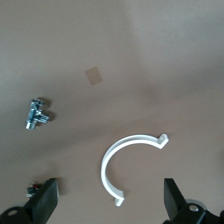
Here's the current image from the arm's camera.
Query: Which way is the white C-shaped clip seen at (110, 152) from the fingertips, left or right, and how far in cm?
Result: Close to 1.5 cm left.
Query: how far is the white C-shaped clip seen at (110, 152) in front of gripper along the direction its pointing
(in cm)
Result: It's 21.1 cm.
